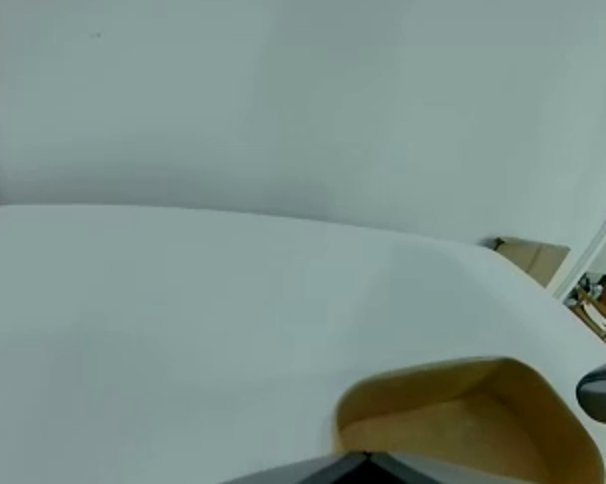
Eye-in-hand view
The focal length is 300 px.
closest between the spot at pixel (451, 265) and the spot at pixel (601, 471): The spot at pixel (601, 471).
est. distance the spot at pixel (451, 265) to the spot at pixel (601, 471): 0.334 meters.
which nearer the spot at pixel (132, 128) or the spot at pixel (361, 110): The spot at pixel (132, 128).
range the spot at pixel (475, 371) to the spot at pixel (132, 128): 0.482 meters.
